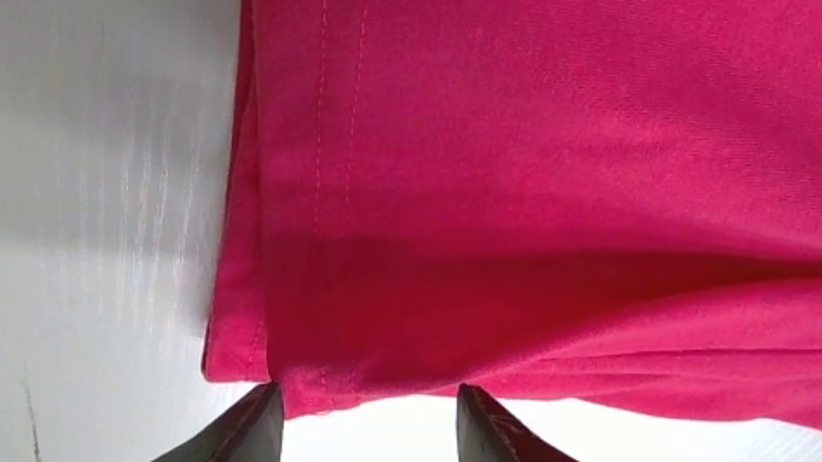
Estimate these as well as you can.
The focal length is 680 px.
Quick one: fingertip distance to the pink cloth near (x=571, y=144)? 68 millimetres
